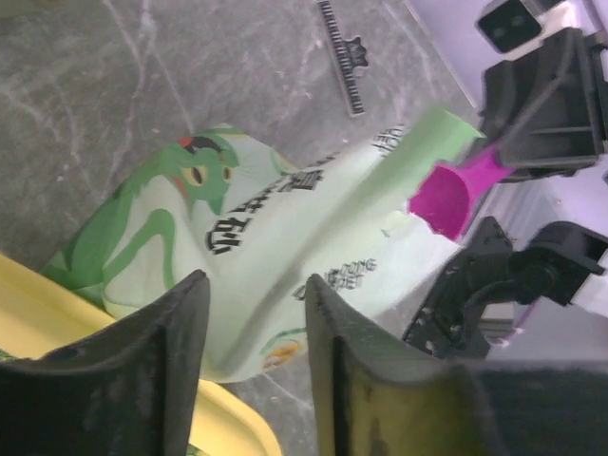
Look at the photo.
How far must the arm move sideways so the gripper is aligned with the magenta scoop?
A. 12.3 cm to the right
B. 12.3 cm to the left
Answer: A.
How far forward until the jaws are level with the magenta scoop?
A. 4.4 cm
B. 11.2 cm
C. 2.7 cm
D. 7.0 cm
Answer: B.
